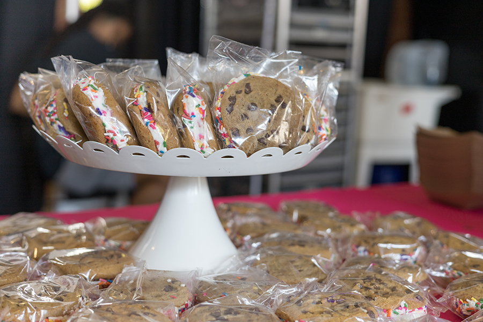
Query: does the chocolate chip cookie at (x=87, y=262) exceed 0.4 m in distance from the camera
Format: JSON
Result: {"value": true}
